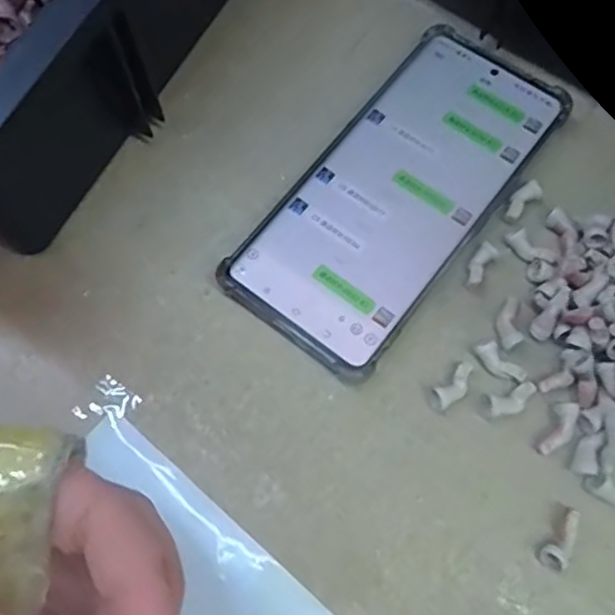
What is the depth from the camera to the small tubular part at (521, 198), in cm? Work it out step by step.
Opposite edges: (504, 217), (539, 184)
True span parallel to the image plane ≈ 2.2 cm
Apparent span = √((539 - 504)² + (217 - 184)²) = 48 px
Focal length ≈ 620 px
Depth = focal length · true span / apparent span = 620 · 2.2 / 48 = 28.4 cm
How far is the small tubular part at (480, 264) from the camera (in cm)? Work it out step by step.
Opposite edges: (492, 245), (466, 285)
True span parallel to the image plane ≈ 2.1 cm
Apparent span = √((492 - 466)² + (285 - 245)²) = 48 px
Depth = focal length · true span / apparent span = 620 · 2.1 / 48 = 27.1 cm
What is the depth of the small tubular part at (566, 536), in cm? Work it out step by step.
Opposite edges: (575, 509), (549, 567)
True span parallel to the image plane ≈ 2.4 cm
Apparent span = √((575 - 549)² + (567 - 509)²) = 64 px
Depth = focal length · true span / apparent span = 620 · 2.4 / 64 = 23.2 cm
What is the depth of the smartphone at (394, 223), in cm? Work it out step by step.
Opposite edges: (497, 56), (282, 335)
True span parallel to the image plane ≈ 15.9 cm
Apparent span = √((497 - 282)² + (335 - 56)²) = 352 px
Depth = focal length · true span / apparent span = 620 · 15.9 / 352 = 28.0 cm
